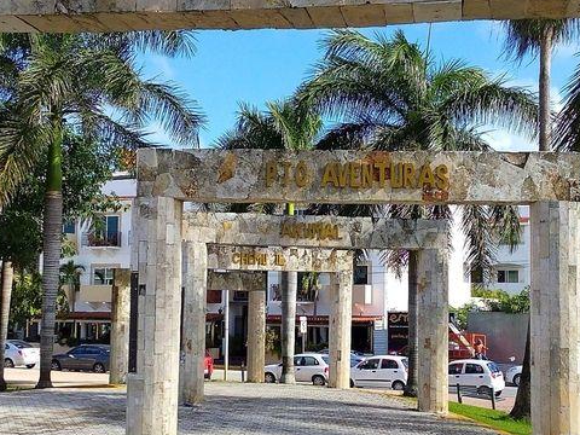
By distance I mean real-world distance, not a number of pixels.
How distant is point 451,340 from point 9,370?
65.4 feet

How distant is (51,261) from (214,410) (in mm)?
6713

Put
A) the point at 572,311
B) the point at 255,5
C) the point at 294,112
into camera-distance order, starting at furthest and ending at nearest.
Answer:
the point at 294,112, the point at 572,311, the point at 255,5

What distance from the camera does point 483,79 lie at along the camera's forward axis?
799 inches

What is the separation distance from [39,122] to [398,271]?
55.6ft

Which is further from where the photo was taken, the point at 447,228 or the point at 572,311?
the point at 447,228

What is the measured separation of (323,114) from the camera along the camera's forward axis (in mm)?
22842

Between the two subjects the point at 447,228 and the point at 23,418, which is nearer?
the point at 23,418

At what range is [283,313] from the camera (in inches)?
1083

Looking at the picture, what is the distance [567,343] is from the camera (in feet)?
34.8

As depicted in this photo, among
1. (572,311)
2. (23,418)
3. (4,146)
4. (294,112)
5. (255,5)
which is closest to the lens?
(255,5)

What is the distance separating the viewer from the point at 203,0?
475 centimetres

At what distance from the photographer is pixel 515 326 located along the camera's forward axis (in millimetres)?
40690

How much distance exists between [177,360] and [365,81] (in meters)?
12.2

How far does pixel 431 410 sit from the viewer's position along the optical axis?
1874cm

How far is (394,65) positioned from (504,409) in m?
9.72

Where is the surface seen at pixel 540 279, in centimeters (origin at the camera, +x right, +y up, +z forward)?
(342, -85, 1100)

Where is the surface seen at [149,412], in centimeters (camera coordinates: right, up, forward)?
(-194, -270, 1125)

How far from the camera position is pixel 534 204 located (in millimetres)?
11374

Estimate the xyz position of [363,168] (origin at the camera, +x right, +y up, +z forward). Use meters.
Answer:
(1.13, 0.74, 12.62)

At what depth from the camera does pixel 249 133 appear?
1003 inches

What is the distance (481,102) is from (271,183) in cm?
901

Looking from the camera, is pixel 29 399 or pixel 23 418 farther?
pixel 29 399
